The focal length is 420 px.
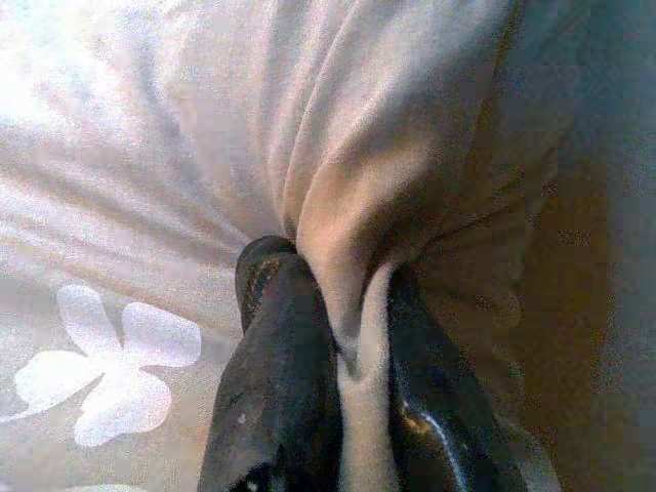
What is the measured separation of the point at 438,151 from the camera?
0.065m

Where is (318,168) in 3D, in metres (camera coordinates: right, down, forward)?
(-0.002, -0.013, 0.073)

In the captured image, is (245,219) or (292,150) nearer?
(292,150)

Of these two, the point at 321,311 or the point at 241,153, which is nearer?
the point at 321,311

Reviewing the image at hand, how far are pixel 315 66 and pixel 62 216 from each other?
0.084 meters

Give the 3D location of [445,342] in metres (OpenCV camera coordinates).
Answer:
(0.018, 0.015, 0.062)

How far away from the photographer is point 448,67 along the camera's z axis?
0.210ft

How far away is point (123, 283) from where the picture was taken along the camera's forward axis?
112mm

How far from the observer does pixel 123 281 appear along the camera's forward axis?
11.2 centimetres

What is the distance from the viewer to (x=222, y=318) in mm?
110

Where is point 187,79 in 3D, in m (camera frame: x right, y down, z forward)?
(-0.033, -0.038, 0.095)

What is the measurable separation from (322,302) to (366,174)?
2.2cm

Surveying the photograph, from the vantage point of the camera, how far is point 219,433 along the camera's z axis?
55 mm

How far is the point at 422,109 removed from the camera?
6.4 centimetres

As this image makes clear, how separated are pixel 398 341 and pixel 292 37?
6.1 centimetres

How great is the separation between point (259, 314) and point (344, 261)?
16 mm

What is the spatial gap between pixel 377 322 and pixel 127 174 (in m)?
0.080

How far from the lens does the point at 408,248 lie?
70mm

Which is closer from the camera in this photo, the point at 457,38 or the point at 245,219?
the point at 457,38

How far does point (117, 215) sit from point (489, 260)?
0.334 feet

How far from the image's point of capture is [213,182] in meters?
0.101
